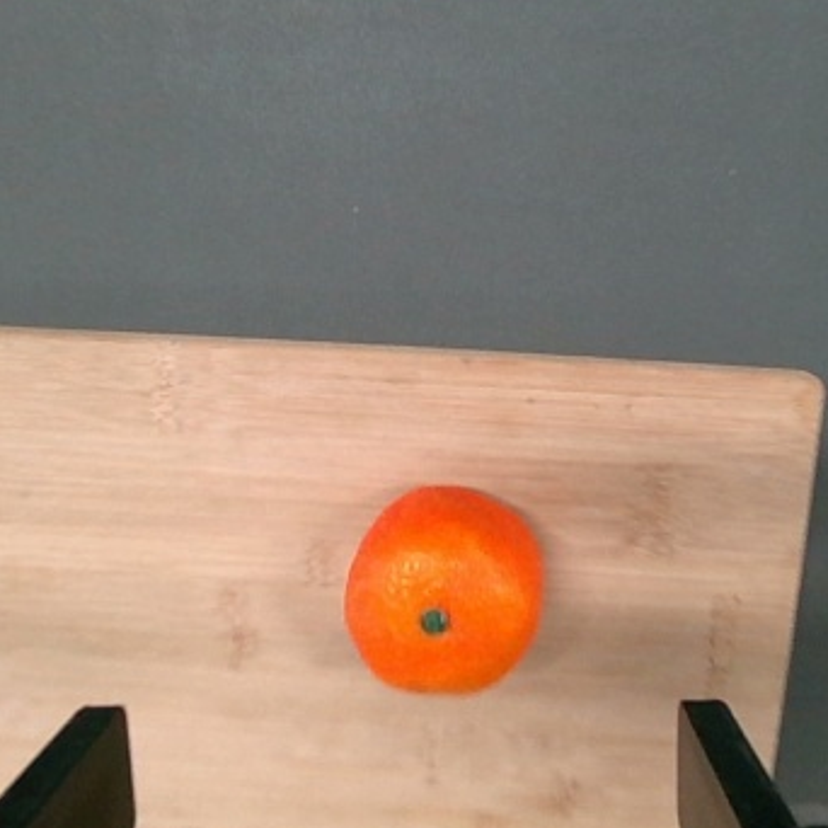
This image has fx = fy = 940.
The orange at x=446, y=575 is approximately 0.065 m in width.
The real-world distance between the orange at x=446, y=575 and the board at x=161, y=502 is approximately 0.126 m.
